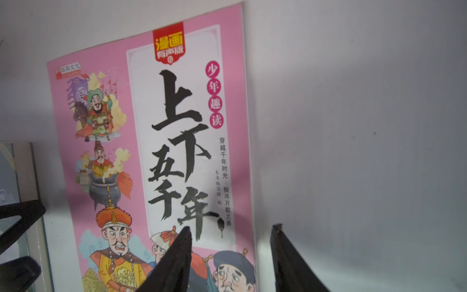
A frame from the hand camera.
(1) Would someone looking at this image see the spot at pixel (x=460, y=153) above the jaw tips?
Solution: Yes.
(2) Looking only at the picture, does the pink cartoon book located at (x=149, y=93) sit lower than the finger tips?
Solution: No.
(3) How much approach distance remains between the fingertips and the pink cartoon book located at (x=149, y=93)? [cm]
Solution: 5 centimetres.
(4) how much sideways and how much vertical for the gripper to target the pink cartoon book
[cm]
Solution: Left: 6 centimetres, up: 7 centimetres.
